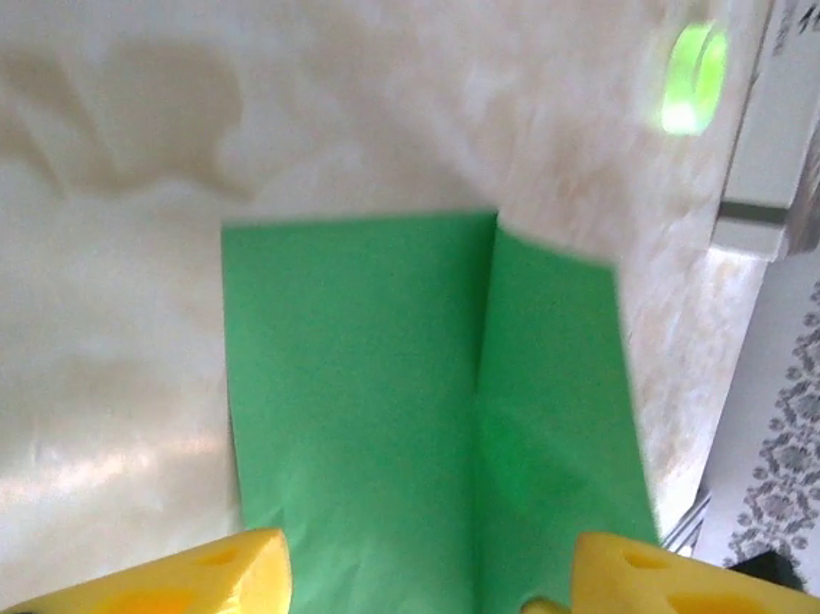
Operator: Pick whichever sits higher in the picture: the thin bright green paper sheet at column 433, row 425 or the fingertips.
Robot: The thin bright green paper sheet at column 433, row 425.
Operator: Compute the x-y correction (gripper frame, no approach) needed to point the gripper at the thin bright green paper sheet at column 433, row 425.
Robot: 0.1 centimeters right, then 3.0 centimeters down.
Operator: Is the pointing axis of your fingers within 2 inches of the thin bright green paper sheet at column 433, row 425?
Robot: Yes.
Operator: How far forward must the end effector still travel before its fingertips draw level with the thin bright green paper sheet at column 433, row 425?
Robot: Around 8.5 centimeters.
